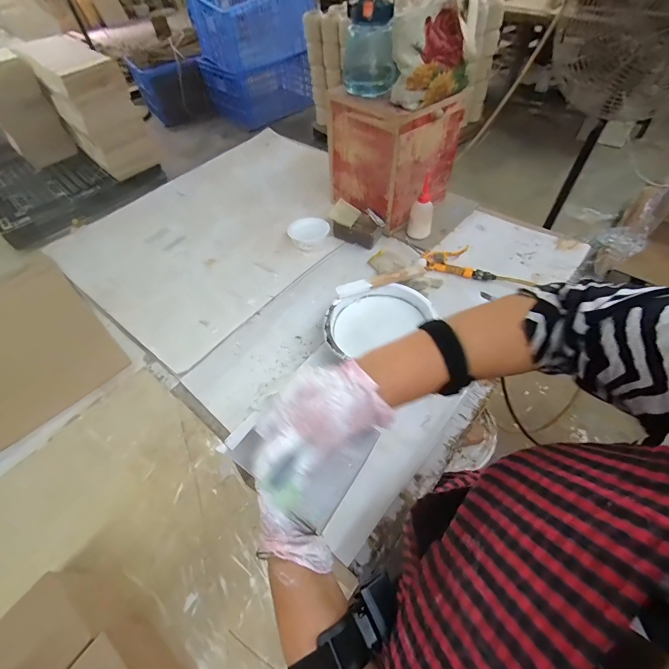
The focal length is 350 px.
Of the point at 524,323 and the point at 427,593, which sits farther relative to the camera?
the point at 524,323

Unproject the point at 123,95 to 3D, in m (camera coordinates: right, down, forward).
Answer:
(-1.308, -1.480, 2.139)

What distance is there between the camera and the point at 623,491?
0.208m

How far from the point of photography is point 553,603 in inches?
7.50

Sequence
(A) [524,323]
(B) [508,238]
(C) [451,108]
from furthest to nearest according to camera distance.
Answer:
(B) [508,238] > (C) [451,108] > (A) [524,323]

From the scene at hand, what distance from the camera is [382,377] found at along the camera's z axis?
0.312m

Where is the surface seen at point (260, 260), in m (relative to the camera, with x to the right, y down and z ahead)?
(-0.204, -0.203, 0.954)

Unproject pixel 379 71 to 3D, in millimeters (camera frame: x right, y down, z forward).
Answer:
(107, -628, 824)

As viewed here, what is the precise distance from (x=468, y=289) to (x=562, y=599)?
73.7 centimetres

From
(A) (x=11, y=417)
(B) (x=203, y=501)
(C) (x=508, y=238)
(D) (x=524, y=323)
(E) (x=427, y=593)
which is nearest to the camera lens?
(E) (x=427, y=593)

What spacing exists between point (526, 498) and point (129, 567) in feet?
1.957

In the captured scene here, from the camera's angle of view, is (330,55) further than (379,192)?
Yes

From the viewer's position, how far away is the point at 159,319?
83.9 cm

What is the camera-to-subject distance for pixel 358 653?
0.297m

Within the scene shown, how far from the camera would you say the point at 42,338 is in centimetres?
83.0

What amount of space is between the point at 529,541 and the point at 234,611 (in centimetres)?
46.6

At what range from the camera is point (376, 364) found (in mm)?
326

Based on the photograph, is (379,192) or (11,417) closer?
(11,417)

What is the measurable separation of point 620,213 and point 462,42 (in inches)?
65.03

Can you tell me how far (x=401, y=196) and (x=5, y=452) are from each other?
41.20 inches

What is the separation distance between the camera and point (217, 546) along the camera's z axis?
0.548 m

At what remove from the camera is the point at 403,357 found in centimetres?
31.8

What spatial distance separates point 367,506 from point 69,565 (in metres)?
0.480
